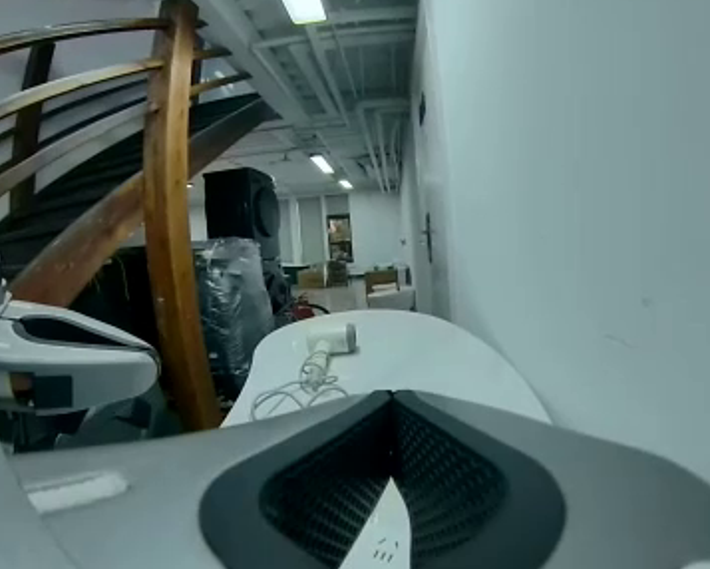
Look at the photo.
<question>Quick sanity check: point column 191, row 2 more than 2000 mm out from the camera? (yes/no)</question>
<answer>no</answer>
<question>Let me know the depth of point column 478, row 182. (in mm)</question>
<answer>665 mm</answer>
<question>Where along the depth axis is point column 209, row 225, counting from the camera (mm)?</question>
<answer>2455 mm</answer>
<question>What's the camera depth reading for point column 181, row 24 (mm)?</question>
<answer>1026 mm</answer>
